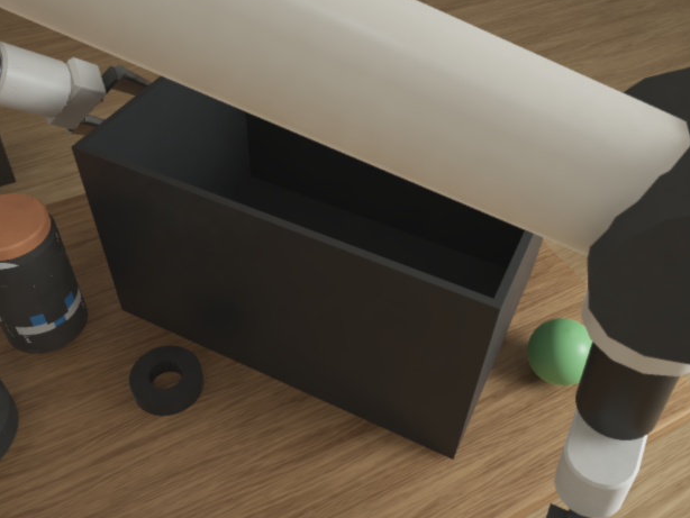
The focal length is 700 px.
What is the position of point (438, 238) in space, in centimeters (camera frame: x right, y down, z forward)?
(11.1, -2.4, 82.6)

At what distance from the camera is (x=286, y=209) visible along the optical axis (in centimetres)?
86.4

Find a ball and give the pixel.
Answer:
(559, 351)

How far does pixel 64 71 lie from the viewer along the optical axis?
2.215ft

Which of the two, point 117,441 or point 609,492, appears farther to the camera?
point 117,441

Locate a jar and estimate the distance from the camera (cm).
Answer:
[28,274], 62.6 cm

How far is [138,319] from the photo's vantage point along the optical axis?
0.743 meters

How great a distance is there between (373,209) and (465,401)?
0.328 meters

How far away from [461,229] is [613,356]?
1.583 ft

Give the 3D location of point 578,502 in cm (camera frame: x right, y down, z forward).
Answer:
(12.9, 13.5, 38.6)

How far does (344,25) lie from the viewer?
0.242 m

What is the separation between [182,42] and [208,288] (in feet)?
1.358

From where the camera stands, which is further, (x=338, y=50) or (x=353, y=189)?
(x=353, y=189)

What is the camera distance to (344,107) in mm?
251

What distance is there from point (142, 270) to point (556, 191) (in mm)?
500

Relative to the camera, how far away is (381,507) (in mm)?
611

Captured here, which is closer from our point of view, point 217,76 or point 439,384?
point 217,76

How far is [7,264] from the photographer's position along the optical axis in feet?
2.004

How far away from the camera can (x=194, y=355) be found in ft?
2.267
